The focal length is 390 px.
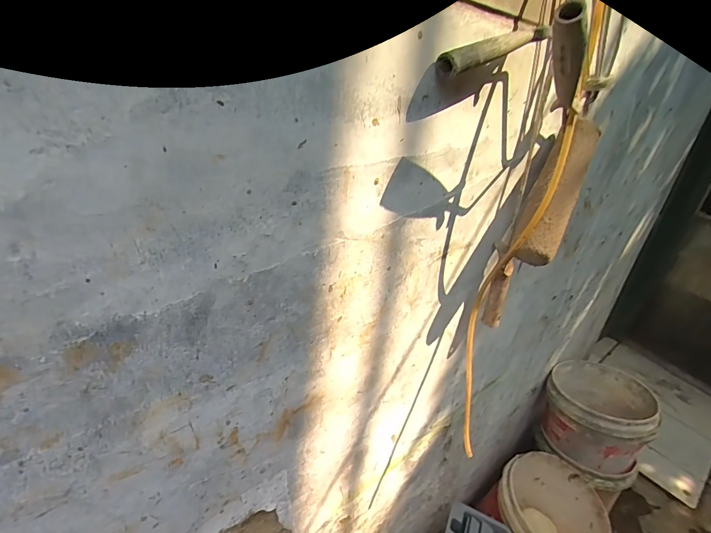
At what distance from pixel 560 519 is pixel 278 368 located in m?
1.45

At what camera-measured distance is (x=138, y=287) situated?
11.38 inches

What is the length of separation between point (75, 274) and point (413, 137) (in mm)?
332

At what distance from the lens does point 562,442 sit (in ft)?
4.52

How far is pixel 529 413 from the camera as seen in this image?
152.7cm

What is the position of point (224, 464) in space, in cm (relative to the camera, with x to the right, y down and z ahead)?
(-15.2, 23.0, 44.7)

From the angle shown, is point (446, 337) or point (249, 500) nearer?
point (249, 500)

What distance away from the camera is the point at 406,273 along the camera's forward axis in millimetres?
524

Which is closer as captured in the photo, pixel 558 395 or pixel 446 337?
pixel 446 337

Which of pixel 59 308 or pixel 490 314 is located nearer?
pixel 59 308

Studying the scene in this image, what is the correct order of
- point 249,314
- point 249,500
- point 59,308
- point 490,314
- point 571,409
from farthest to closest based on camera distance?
point 571,409 > point 490,314 > point 249,500 > point 249,314 > point 59,308

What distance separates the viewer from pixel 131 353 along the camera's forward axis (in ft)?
1.01

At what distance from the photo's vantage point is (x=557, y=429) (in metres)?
1.39

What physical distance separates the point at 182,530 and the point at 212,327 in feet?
0.92

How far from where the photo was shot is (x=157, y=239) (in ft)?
0.93

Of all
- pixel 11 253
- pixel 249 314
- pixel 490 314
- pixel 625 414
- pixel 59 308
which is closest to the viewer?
pixel 11 253

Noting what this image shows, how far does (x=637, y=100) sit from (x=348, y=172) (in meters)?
0.85

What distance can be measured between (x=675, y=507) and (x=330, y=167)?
2423 mm

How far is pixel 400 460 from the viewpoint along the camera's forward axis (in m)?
0.81

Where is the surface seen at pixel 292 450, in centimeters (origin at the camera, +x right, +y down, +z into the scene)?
(-8.6, 25.2, 52.9)

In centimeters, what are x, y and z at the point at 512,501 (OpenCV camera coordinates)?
(47.2, 70.8, 115.7)

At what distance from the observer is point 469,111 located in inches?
18.29

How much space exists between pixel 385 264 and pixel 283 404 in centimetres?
21.1
